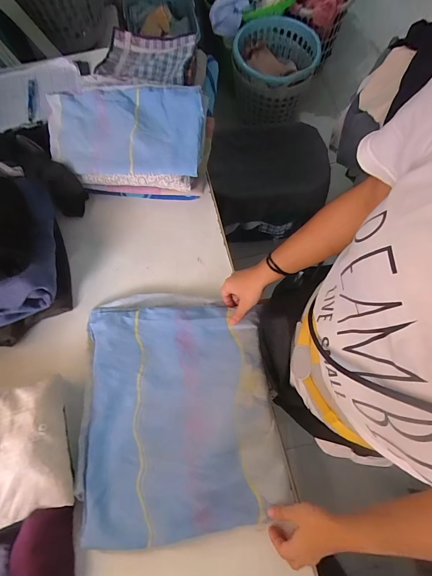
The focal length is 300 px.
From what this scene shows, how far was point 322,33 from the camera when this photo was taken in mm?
1436

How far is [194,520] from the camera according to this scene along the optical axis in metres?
0.45

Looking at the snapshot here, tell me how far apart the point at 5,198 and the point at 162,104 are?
0.34 metres

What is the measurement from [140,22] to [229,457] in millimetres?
1762

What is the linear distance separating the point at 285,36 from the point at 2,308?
1.61m

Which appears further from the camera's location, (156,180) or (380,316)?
(156,180)

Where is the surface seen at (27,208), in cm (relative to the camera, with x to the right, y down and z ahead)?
(-35.5, -15.0, 56.2)

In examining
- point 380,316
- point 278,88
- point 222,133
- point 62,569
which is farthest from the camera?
point 278,88

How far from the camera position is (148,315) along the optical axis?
560mm

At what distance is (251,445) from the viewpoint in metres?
0.48

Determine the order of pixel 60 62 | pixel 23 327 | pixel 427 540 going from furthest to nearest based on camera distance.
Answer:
pixel 60 62 → pixel 23 327 → pixel 427 540

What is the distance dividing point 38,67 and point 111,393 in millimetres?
856

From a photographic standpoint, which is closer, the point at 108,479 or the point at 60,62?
the point at 108,479

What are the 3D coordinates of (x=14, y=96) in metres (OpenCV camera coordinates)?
(-0.519, -0.492, 0.766)

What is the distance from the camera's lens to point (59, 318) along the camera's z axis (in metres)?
0.59

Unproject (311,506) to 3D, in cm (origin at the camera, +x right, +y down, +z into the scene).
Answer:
(13.3, 30.5, 41.5)

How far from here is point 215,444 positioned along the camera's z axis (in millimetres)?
468

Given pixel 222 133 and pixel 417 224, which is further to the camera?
pixel 222 133

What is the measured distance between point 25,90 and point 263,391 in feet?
3.06

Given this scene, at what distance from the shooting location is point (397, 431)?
0.20 meters

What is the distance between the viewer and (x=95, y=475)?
0.47 meters

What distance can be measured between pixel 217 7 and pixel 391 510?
5.613 ft

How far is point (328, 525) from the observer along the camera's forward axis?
1.257 ft
